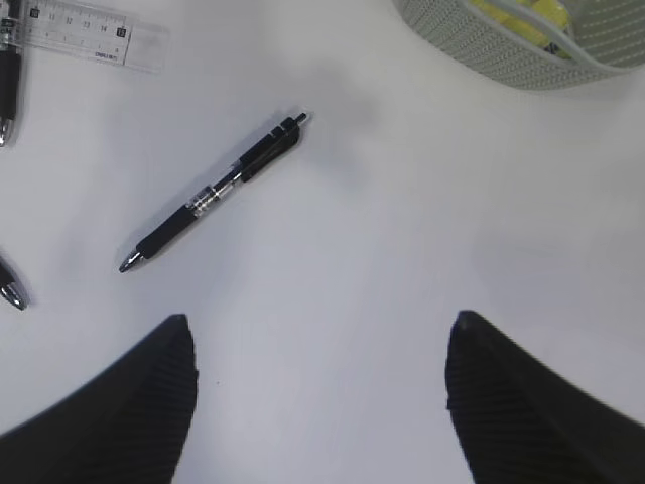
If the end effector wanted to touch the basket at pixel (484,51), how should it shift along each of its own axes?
10.2 cm to the right, 4.3 cm up, 20.9 cm forward

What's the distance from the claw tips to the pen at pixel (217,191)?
About 19.9 cm

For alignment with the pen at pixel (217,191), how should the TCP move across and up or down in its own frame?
6.0 cm to the left, 3.4 cm down

